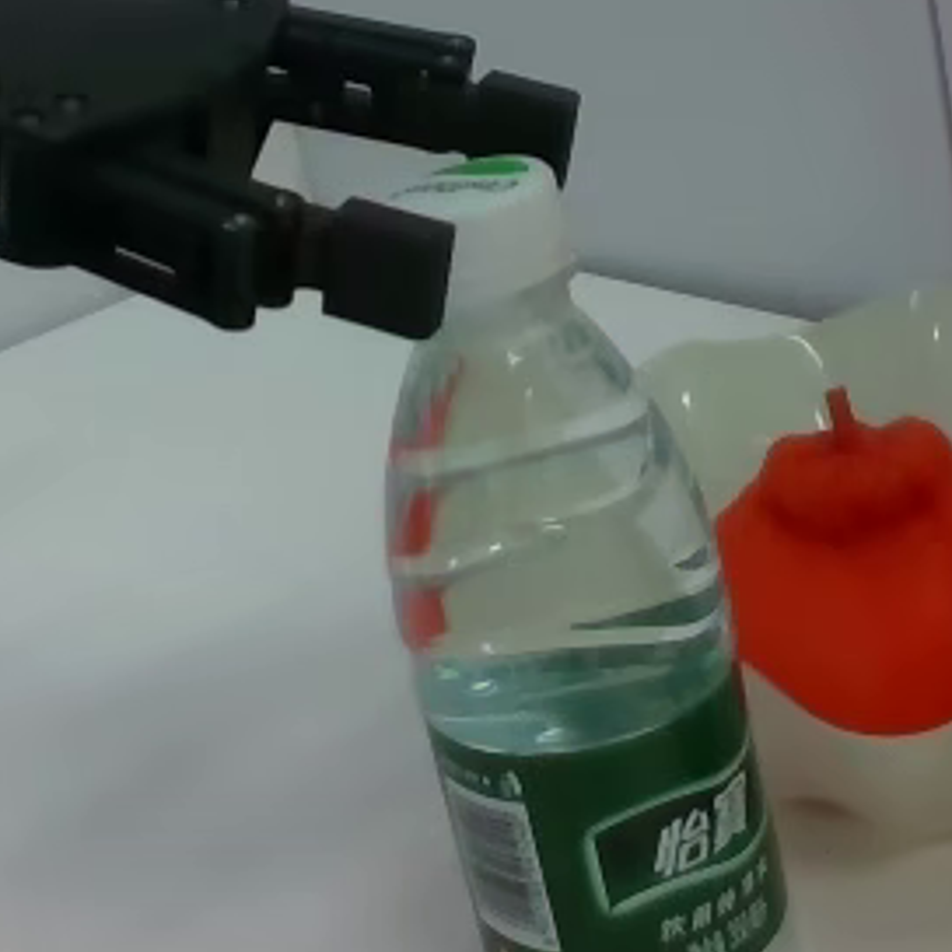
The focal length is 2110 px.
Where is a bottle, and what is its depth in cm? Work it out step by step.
Location: (603, 757)
Edge pixels: (415, 668), (727, 604)
Apparent span = sqrt((727 - 415)**2 + (668 - 604)**2) = 318 px
True span ~ 5.7 cm
Distance = focal length * true span / apparent span = 2110 * 5.7 / 318 = 37.8 cm
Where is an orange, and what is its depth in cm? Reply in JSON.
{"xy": [894, 565], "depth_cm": 46.7}
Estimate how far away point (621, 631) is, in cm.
36.7
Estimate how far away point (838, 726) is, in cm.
45.6
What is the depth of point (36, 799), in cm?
56.5
